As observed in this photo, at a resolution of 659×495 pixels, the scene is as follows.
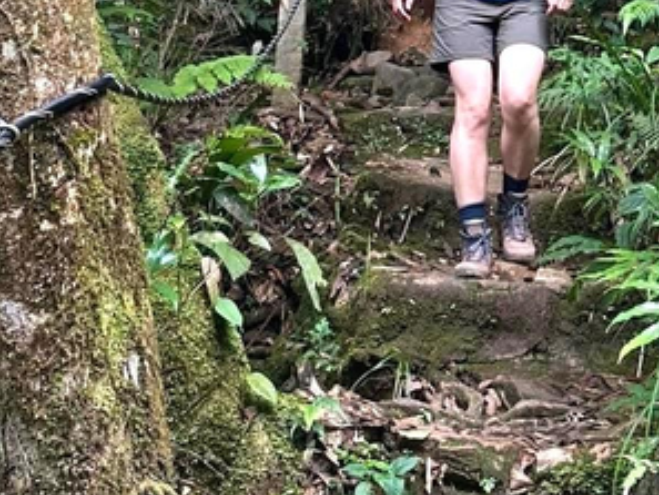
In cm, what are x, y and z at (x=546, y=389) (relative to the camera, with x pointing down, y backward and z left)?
(53, -391, -81)

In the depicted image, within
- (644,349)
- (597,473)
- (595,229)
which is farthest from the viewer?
(595,229)

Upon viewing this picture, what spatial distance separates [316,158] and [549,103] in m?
1.17

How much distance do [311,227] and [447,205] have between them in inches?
24.5

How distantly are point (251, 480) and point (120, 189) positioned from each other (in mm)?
1068

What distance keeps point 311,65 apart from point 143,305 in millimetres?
4592

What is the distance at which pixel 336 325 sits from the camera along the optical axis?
4.17 metres

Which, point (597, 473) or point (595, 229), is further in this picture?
point (595, 229)

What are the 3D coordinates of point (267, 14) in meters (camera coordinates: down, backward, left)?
(-1.42, -6.81, 0.37)

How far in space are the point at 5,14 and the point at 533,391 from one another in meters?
2.27

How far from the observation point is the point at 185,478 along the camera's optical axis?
319 centimetres

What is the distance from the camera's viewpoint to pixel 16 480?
96.9 inches

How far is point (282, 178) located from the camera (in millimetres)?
4153

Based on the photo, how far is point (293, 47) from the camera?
600cm

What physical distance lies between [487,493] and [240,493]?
30.6 inches

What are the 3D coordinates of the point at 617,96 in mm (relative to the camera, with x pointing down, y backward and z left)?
(-688, -4900, -1323)

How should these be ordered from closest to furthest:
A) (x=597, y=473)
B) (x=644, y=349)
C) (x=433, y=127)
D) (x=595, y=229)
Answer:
(x=597, y=473) < (x=644, y=349) < (x=595, y=229) < (x=433, y=127)

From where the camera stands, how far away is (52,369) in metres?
2.46

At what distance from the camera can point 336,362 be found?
13.0ft

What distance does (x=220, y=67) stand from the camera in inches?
143

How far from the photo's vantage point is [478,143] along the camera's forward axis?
13.9 feet

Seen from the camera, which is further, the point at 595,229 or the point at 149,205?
the point at 595,229
